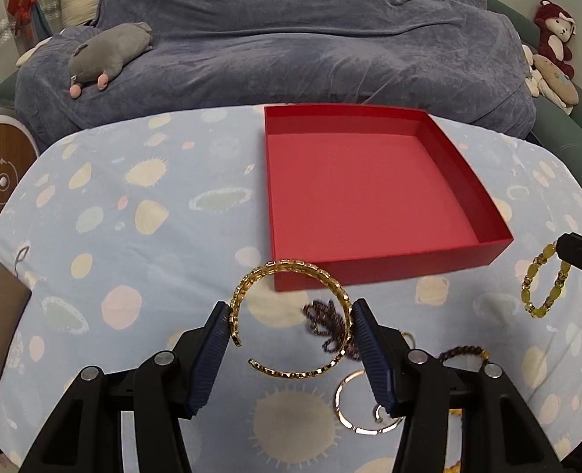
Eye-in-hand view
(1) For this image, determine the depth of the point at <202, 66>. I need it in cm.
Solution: 71.6 cm or so.
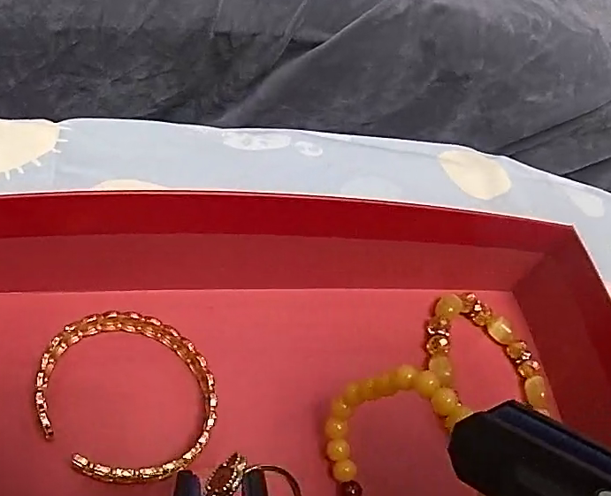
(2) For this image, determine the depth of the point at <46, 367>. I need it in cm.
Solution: 15.2 cm or so.
